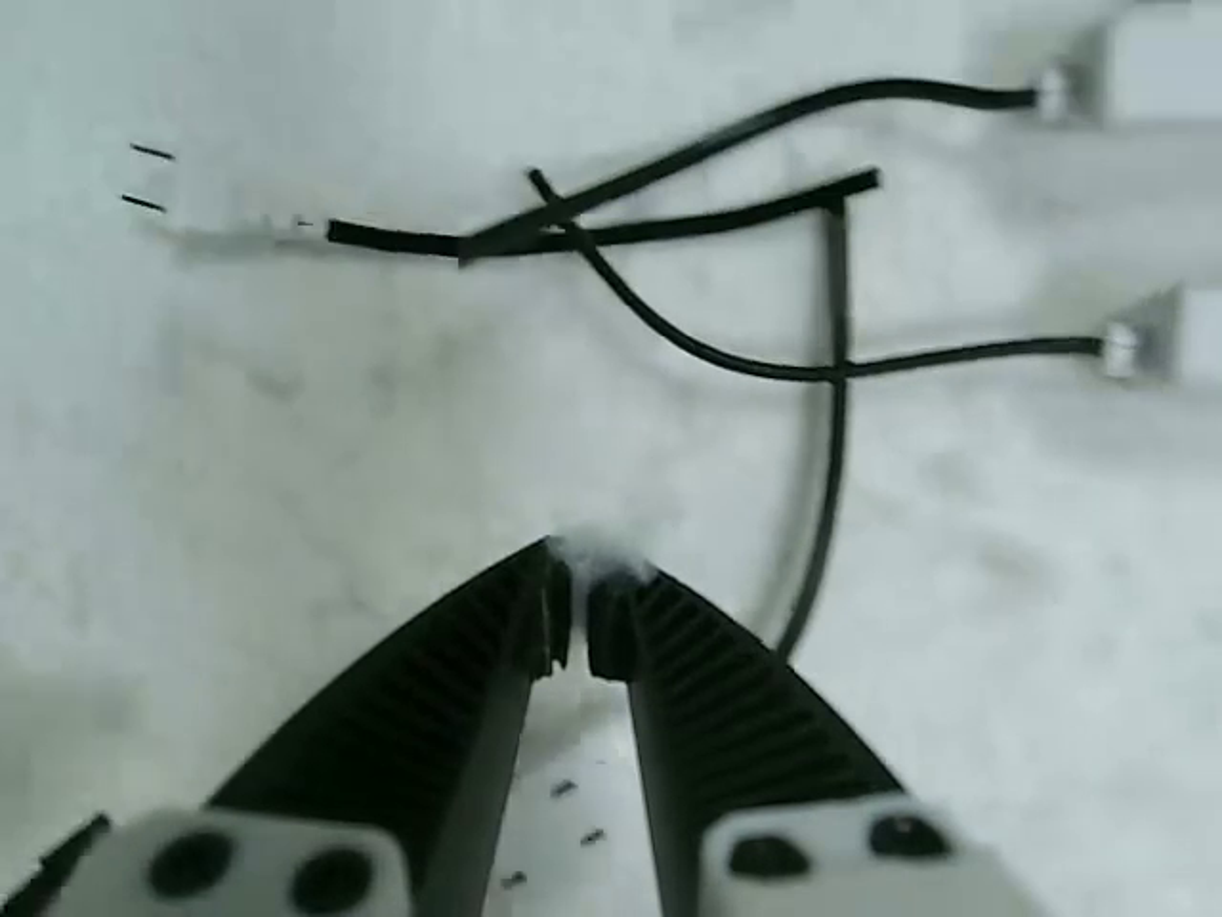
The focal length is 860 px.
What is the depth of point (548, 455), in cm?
20.3
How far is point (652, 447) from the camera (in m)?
0.198
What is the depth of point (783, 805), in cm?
8.5
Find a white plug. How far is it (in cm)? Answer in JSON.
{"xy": [193, 201], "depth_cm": 21.3}
